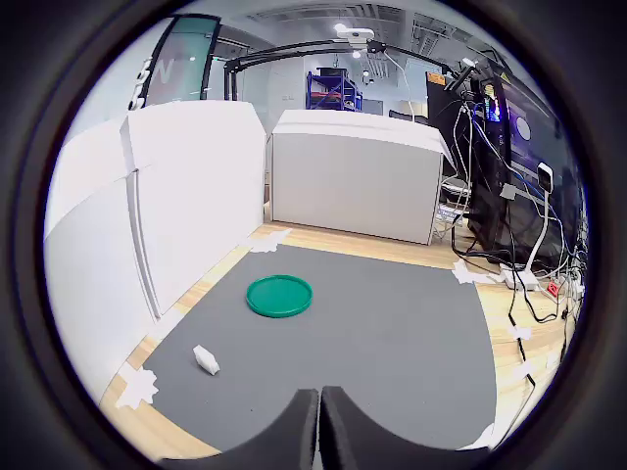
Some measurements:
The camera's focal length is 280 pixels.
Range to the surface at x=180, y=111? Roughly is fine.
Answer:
27 centimeters
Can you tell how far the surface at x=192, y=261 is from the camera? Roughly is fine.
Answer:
36 centimeters
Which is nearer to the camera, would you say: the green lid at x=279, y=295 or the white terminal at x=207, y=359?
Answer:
the white terminal
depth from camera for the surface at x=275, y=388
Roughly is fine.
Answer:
22 centimeters
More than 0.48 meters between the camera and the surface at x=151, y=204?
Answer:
no
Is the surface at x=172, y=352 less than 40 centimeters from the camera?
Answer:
yes
